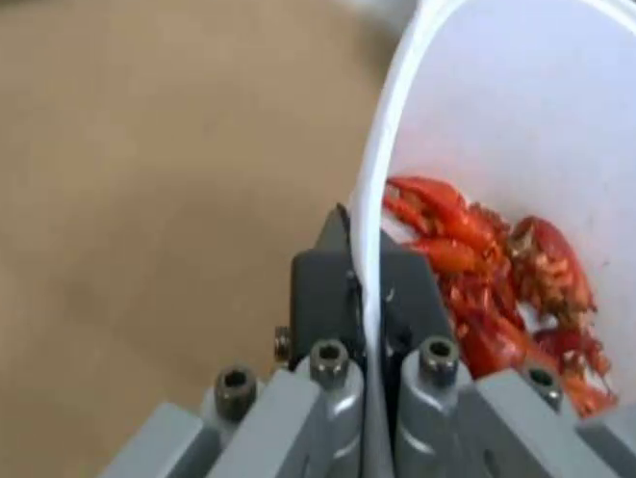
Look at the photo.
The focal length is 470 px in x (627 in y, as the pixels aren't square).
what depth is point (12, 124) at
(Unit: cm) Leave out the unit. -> 27.1
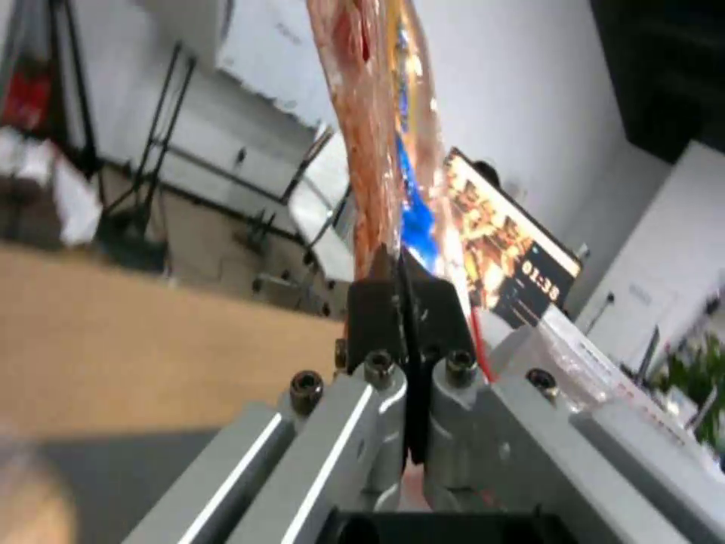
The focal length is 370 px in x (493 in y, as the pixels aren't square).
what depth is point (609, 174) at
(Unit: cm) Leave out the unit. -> 513.9
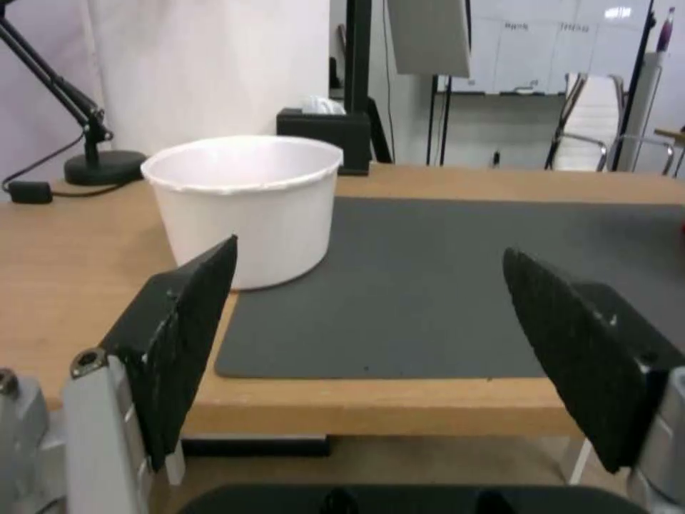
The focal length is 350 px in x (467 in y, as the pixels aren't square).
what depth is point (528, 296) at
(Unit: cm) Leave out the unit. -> 11.0
